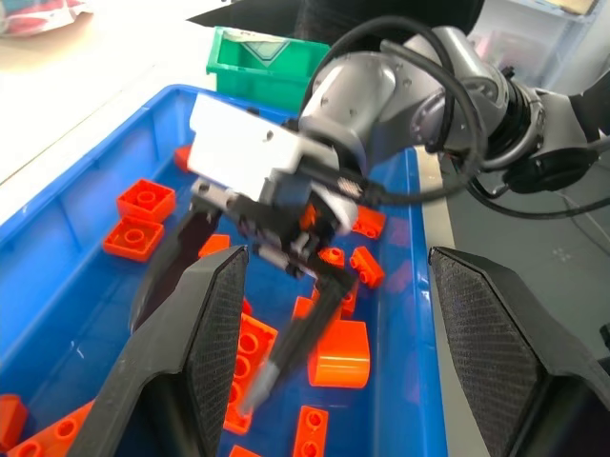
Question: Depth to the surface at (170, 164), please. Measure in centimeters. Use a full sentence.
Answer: The surface at (170, 164) sits 33.7 centimeters from the camera.

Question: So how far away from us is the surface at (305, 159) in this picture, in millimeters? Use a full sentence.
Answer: The distance from the camera to the surface at (305, 159) is 162 millimeters.

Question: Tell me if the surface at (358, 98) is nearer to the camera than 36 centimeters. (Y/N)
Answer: Y.

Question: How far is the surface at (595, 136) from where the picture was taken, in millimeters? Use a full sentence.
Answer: Looking through the camera, the surface at (595, 136) is about 271 millimeters away.

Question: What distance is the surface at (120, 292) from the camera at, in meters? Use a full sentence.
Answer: Seen from the camera, the surface at (120, 292) lies at a depth of 0.238 meters.

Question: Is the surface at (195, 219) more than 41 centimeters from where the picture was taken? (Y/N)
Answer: N.

